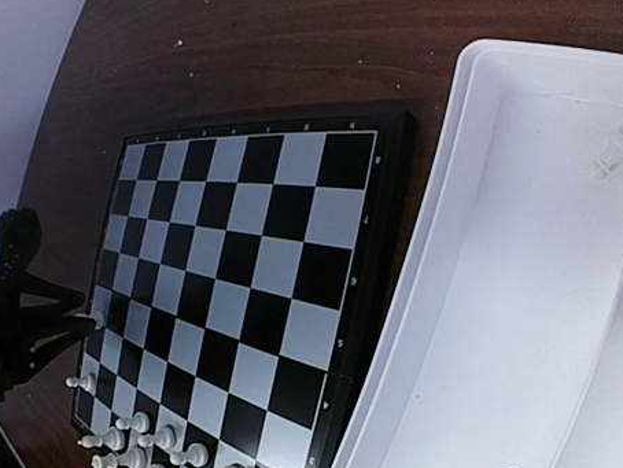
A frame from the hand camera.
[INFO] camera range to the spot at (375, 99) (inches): 10.5
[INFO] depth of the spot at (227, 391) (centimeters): 26.6
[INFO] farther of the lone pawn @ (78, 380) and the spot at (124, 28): spot at (124, 28)
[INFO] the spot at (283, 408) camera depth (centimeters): 24.0
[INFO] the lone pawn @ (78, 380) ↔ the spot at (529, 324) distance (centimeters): 34.9
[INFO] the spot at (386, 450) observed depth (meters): 0.210
